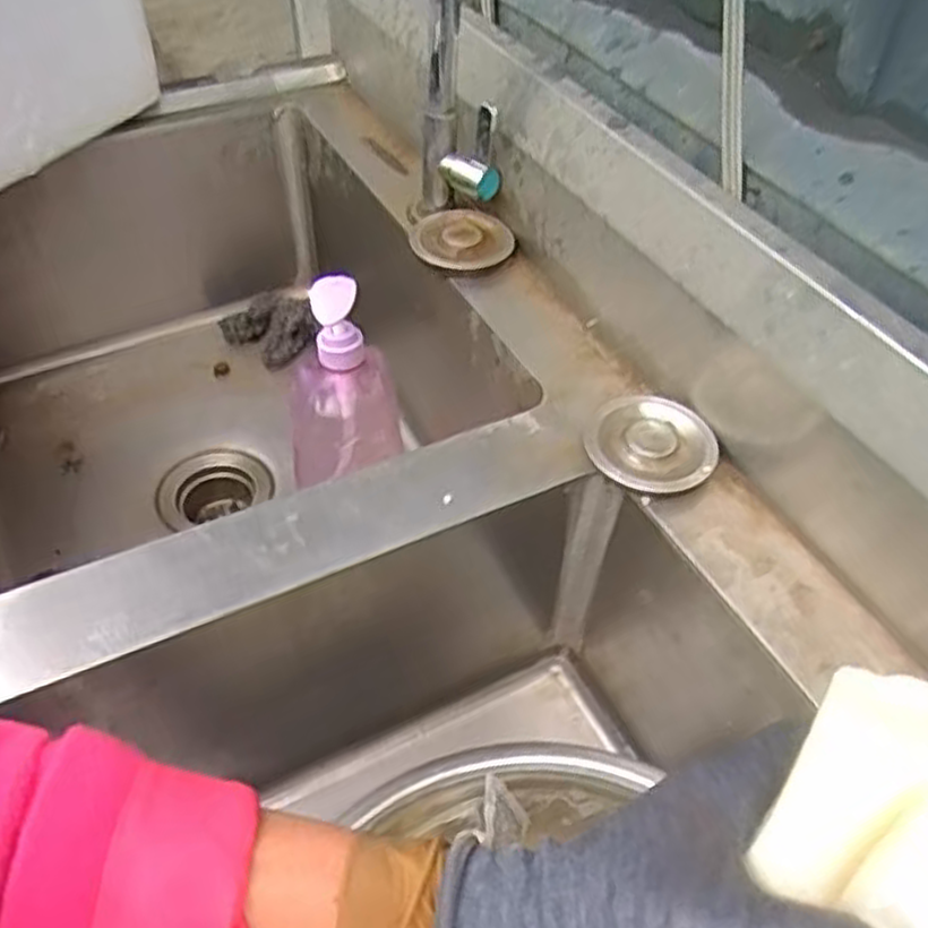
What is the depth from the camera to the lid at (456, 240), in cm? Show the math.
Opposite edges: (408, 241), (516, 241)
True size across the view ≈ 8.9 cm
Size in the image = 516 − 408 = 108 px
Focal length ≈ 840 px
Distance = focal length × true size ÷ size in the image = 840 × 8.9 ÷ 108 = 69.2 cm
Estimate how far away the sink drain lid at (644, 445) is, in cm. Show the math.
Opposite edges: (584, 445), (719, 445)
True size across the view ≈ 8.8 cm
Size in the image = 719 − 584 = 135 px
Distance = focal length × true size ÷ size in the image = 840 × 8.8 ÷ 135 = 54.8 cm
